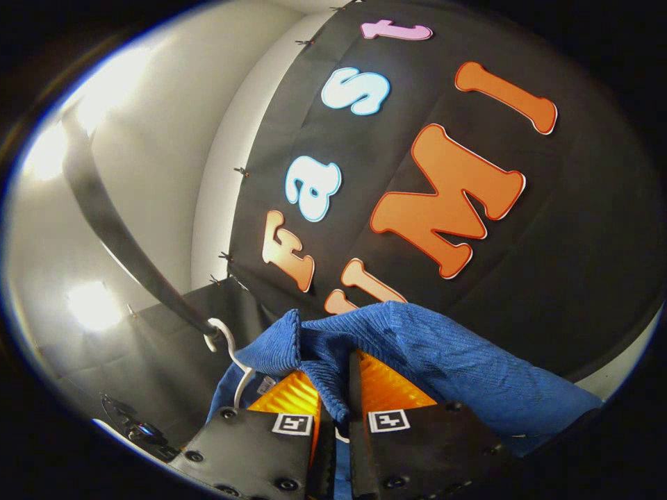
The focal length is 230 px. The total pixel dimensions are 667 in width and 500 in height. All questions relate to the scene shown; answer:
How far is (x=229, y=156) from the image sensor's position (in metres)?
1.046

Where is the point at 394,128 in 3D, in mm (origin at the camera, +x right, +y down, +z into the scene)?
(169, -390, 523)

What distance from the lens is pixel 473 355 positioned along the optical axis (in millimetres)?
115

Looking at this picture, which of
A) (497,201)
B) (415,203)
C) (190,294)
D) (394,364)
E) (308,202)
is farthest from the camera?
(190,294)

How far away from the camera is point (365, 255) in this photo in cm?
69.6

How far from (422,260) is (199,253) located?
1571mm

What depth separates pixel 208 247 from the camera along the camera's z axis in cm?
138.4

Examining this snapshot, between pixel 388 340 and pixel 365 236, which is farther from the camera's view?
pixel 365 236

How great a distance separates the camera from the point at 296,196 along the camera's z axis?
78.4 cm

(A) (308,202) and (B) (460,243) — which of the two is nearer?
(B) (460,243)

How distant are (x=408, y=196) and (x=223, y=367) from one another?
106.0cm

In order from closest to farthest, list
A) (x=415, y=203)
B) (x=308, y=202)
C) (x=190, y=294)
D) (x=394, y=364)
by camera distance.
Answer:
(x=394, y=364) < (x=415, y=203) < (x=308, y=202) < (x=190, y=294)

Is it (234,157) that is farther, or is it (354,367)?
(234,157)

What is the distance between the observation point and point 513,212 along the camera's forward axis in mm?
424

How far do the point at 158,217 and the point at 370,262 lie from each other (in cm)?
138.8

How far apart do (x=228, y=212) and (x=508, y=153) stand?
128.5cm

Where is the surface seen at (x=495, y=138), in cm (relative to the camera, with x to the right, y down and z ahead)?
(40.7, -32.4, 38.1)

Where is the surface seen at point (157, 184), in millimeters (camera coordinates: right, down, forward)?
(-1077, -464, 990)

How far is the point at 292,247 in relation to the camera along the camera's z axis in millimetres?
865

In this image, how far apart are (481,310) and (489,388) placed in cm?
56.7

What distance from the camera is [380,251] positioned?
66.3cm

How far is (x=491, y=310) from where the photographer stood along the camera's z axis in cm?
52.9

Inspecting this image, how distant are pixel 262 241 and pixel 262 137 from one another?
52.8cm
